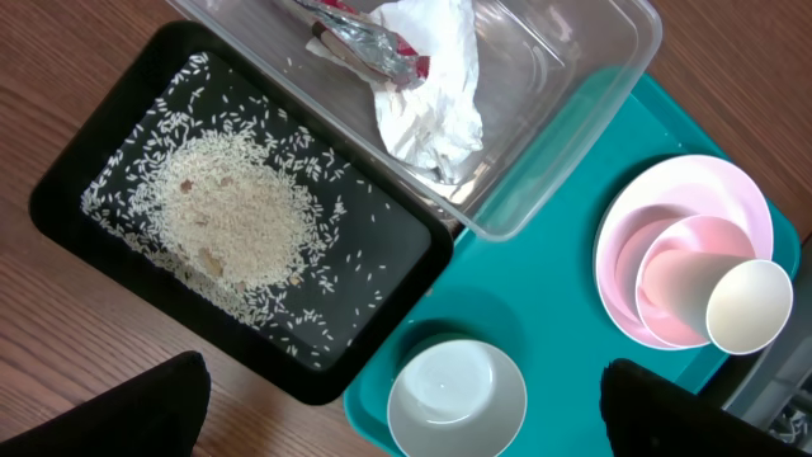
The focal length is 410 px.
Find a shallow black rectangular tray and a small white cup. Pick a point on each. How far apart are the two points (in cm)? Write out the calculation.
Shallow black rectangular tray: at (184, 38), depth ≈ 31.5 cm
Small white cup: at (458, 395), depth ≈ 38.9 cm
Gap across the image ≈ 37.6 cm
Depth gap = 38.9 − 31.5 = 7.4 cm
Distance = √(gap across the image² + depth gap²) = √(37.6² + 7.4²) = 38.3 cm
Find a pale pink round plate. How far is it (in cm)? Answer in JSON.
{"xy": [694, 184], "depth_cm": 38.7}
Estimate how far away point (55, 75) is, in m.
0.307
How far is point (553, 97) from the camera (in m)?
0.360
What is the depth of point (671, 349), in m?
0.421
